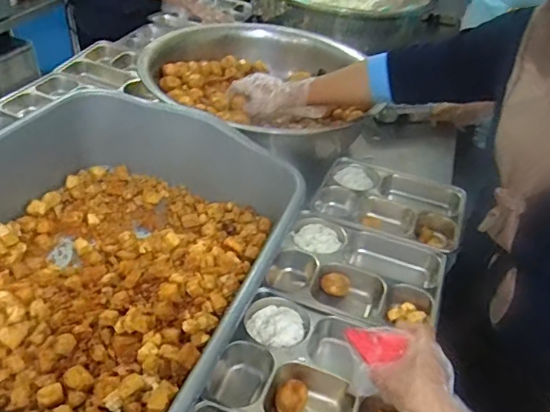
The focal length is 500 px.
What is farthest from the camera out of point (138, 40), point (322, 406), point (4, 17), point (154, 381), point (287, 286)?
point (4, 17)

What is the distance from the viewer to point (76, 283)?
0.712 meters

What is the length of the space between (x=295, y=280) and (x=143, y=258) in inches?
10.05

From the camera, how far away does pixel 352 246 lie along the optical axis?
921 mm

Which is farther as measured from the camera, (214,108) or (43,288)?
(214,108)

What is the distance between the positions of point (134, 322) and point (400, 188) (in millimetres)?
647

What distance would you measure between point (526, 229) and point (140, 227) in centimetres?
61.4

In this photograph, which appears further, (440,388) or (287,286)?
(287,286)

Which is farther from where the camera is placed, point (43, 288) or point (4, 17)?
point (4, 17)

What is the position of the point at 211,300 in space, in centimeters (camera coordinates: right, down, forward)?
(-8.9, 13.2, 70.1)

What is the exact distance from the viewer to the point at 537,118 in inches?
26.12

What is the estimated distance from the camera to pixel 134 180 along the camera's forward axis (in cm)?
94.1

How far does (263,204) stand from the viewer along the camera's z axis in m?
0.911

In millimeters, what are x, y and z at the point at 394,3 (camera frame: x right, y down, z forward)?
(349, -593, 1472)

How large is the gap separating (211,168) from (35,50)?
6.904ft

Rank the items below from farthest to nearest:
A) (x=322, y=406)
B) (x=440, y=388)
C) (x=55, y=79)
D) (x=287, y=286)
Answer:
(x=55, y=79)
(x=287, y=286)
(x=322, y=406)
(x=440, y=388)

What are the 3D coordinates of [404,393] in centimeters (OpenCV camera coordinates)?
(14.1, 20.3, 54.8)

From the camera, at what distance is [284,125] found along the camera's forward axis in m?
1.161

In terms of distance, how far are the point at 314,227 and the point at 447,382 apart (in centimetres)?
41.1

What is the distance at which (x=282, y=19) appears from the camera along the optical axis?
62.43 inches

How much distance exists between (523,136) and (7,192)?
0.781 metres

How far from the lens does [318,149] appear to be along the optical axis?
41.59 inches

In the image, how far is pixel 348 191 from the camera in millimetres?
1020
